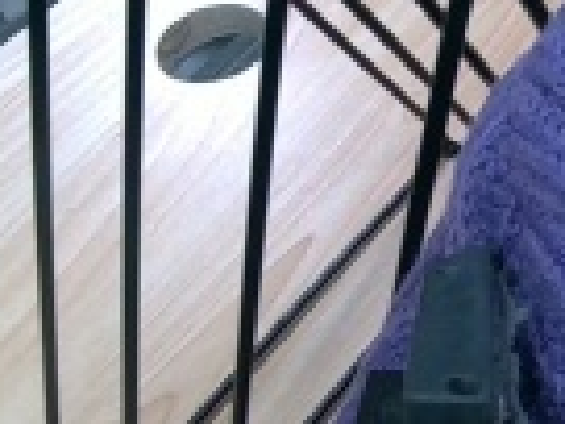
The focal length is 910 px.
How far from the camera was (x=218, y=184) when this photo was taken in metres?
0.351

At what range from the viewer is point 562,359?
89 mm

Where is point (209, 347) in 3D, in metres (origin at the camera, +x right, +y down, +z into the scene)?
(-0.022, 0.045, 0.306)

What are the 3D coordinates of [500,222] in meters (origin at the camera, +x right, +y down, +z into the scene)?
(0.026, 0.001, 0.105)

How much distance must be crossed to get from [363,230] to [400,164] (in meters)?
0.034

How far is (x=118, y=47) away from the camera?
0.415m

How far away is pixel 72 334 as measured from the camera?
0.322 m

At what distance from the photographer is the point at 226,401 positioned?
0.291m

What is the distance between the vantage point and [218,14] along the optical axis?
1.376 feet

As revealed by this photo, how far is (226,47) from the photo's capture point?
0.407 meters

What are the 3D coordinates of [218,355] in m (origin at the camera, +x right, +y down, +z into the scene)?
(-0.020, 0.047, 0.303)

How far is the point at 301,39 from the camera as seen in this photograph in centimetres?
39.3

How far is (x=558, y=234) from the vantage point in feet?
0.313

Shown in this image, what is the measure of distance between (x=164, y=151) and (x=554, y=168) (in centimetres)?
27.9
